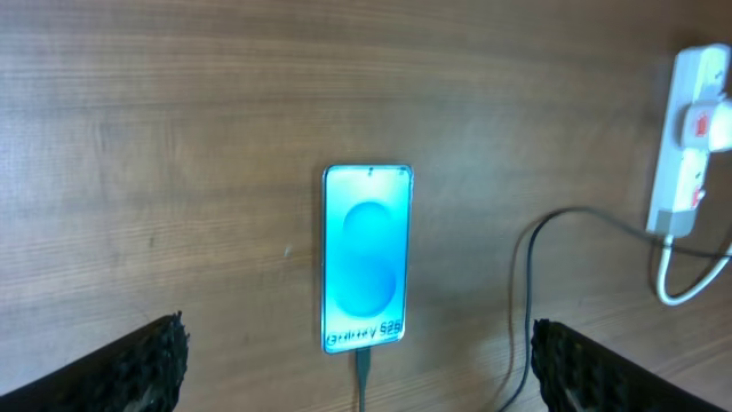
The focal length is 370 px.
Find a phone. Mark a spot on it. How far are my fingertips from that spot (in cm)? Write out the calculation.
Where the fingertips would meet: pixel (363, 338), depth: about 9.5 cm
Phone: pixel (367, 190), depth: about 27.4 cm
Ahead = object depth - fingertip depth = 27.4 - 9.5 = 17.9 cm
Right of the fingertips: about 0.2 cm
Down from the fingertips: about -4.6 cm
Total distance = sqrt(ahead^2 + right^2 + down^2) = sqrt(17.9^2 + 0.2^2 + (-4.6)^2) = 18.5 cm
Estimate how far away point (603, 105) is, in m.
0.370
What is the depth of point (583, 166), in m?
0.375
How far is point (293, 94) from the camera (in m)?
0.249
